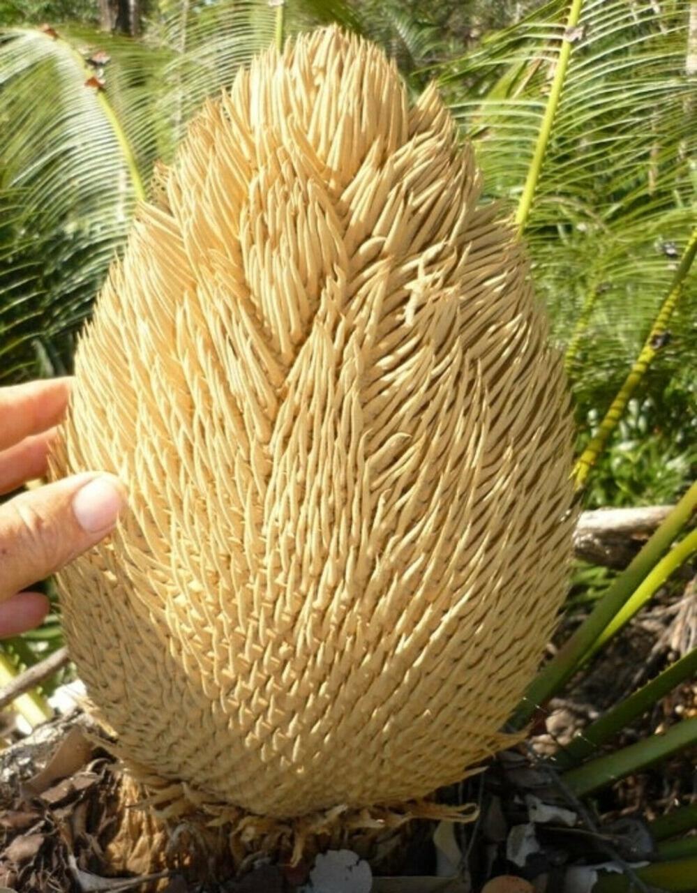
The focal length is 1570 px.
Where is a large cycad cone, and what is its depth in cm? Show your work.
Location: (319, 452)
Edge pixels: (308, 811), (330, 34)
Apparent span = √((330 − 308)² + (811 − 34)²) = 777 px
True span ≈ 23.0 cm
Distance = focal length × true span ÷ apparent span = 1570 × 23.0 ÷ 777 = 46.5 cm
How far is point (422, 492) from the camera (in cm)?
46.2
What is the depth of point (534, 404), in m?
0.486
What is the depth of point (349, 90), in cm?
45.9
